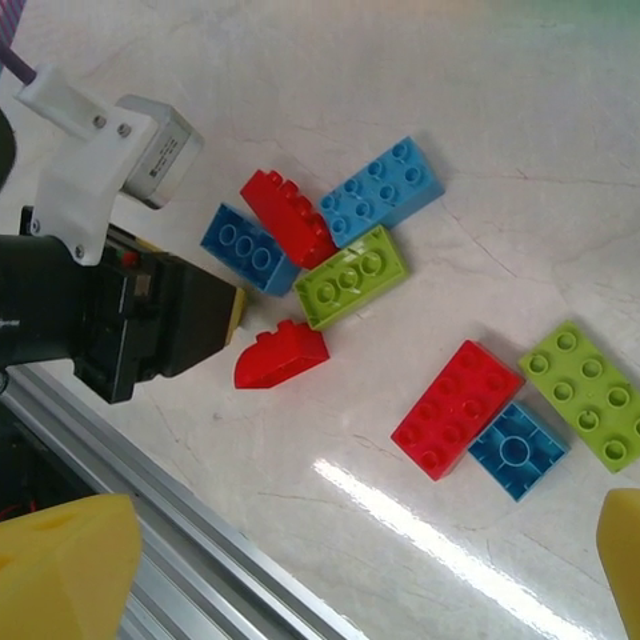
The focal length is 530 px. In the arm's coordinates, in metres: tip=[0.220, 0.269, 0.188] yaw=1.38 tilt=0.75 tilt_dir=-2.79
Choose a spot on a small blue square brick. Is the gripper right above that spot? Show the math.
Small blue square brick: pixel (518, 452)
Going straight down, the gripper lands at: (521, 450)
Offset right in the picture ≈ -0.001 m
Offset up in the picture ≈ -0.001 m
Picture right, in the arm's axes = (cos(yaw), sin(yaw)) = (cos(1.38), sin(1.38)) = (0.190, 0.982)
Picture up, in the arm's axes = (-sin(yaw), cos(yaw)) = (-0.982, 0.190)
Move = offset right * picture right + offset up * picture up = -0.001 * (0.190, 0.982) + (-0.001) * (-0.982, 0.190) = (0.001, -0.001) m
Target = tip + move = (0.220, 0.269) + (0.001, -0.001) = (0.221, 0.268) m
Distance to move = sqrt(0.001^2 + (-0.001)^2) = 0.001 m
Lined up (within 0.02 m)? 0.001 < 0.02, so yes
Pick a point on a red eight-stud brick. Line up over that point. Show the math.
Red eight-stud brick: pixel (456, 410)
Going straight down, the gripper lands at: (521, 450)
Offset right in the picture ≈ -0.028 m
Offset up in the picture ≈ 0.018 m
Picture right, in the arm's axes = (cos(yaw), sin(yaw)) = (cos(1.38), sin(1.38)) = (0.190, 0.982)
Picture up, in the arm's axes = (-sin(yaw), cos(yaw)) = (-0.982, 0.190)
Move = offset right * picture right + offset up * picture up = -0.028 * (0.190, 0.982) + 0.018 * (-0.982, 0.190) = (-0.023, -0.024) m
Target = tip + move = (0.220, 0.269) + (-0.023, -0.024) = (0.197, 0.245) m
Distance to move = sqrt((-0.023)^2 + (-0.024)^2) = 0.033 m
Lined up to begin with (within 0.02 m)? 0.033 >= 0.02, so no
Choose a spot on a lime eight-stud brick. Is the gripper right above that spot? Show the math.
Lime eight-stud brick: pixel (594, 395)
Going straight down, the gripper lands at: (521, 450)
Offset right in the picture ≈ 0.032 m
Offset up in the picture ≈ 0.024 m
Picture right, in the arm's axes = (cos(yaw), sin(yaw)) = (cos(1.38), sin(1.38)) = (0.190, 0.982)
Picture up, in the arm's axes = (-sin(yaw), cos(yaw)) = (-0.982, 0.190)
Move = offset right * picture right + offset up * picture up = 0.032 * (0.190, 0.982) + 0.024 * (-0.982, 0.190) = (-0.017, 0.036) m
Target = tip + move = (0.220, 0.269) + (-0.017, 0.036) = (0.203, 0.305) m
Distance to move = sqrt((-0.017)^2 + 0.036^2) = 0.040 m
Lined up (within 0.02 m)? 0.040 >= 0.02, so no
